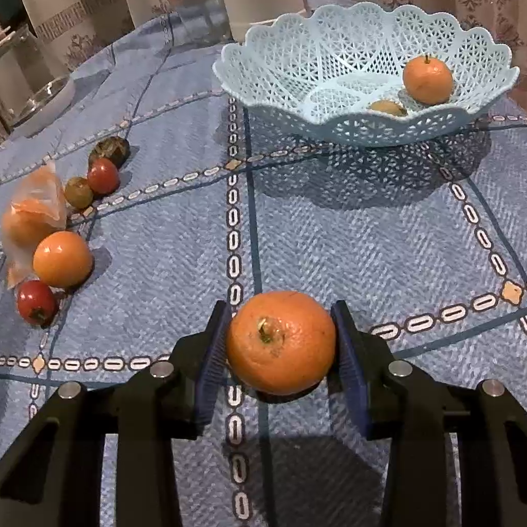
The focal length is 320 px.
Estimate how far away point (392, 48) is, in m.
0.248
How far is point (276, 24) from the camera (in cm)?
24.7
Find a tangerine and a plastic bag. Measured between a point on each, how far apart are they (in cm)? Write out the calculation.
Tangerine: at (282, 335), depth ≈ 9.5 cm
Plastic bag: at (37, 212), depth ≈ 17.7 cm
Difference across the image ≈ 17.8 cm
Depth difference = 17.7 - 9.5 = 8.2 cm
Straight-line distance = sqrt(difference across the image^2 + depth difference^2) = sqrt(17.8^2 + 8.2^2) = 19.6 cm
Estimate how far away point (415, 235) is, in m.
0.147
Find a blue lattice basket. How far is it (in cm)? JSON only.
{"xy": [311, 76], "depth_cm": 25.9}
